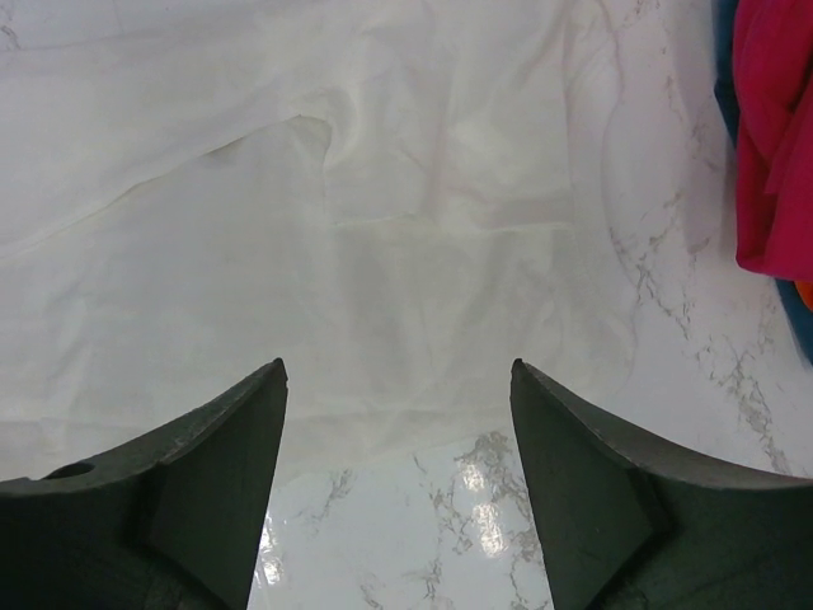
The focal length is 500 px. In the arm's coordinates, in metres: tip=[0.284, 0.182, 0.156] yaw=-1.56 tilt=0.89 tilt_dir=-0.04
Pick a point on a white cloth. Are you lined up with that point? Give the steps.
White cloth: at (348, 189)
Where the gripper would land if lowered straight down: (385, 347)
Offset right in the picture ≈ -0.021 m
Offset up in the picture ≈ 0.092 m
Picture right, in the arm's axes = (cos(yaw), sin(yaw)) = (cos(-1.56), sin(-1.56)) = (0.011, -1.000)
Picture up, in the arm's axes = (-sin(yaw), cos(yaw)) = (1.000, 0.011)
Move = offset right · picture right + offset up · picture up = -0.021 · (0.011, -1.000) + 0.092 · (1.000, 0.011) = (0.092, 0.022) m
Goal = tip + move = (0.284, 0.182) + (0.092, 0.022) = (0.376, 0.204) m
Length of the move = √(0.092² + 0.022²) = 0.095 m
Lined up (within 0.02 m)? 0.095 ≥ 0.02, so no
